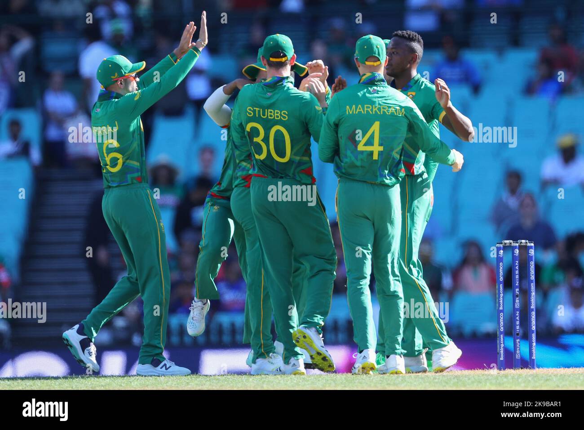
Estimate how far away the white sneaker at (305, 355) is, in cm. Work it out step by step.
Edges: (273, 344), (311, 362)
Physical span parallel to the image plane ≈ 29.2 cm
Span in the image = sqrt((311 - 273)^2 + (362 - 344)^2) = 42 px
Focal length ≈ 1000 px
Depth = focal length * physical span / span in the image = 1000 * 29.2 / 42 = 695.2 cm
